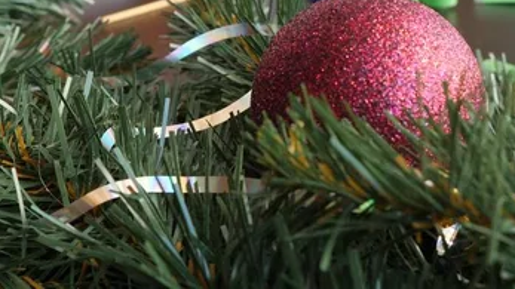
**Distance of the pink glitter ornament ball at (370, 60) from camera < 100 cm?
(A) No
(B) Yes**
B

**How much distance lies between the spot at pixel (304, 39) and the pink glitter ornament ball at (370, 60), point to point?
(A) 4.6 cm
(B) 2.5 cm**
B

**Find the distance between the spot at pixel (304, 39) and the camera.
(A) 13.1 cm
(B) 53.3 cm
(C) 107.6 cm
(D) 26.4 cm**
B

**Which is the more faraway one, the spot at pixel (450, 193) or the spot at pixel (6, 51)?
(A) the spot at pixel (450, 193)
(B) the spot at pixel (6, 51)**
B

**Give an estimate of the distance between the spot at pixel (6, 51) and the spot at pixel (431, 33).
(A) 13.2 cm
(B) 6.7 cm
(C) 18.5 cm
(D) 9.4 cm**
C

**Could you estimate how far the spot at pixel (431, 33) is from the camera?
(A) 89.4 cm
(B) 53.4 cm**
B

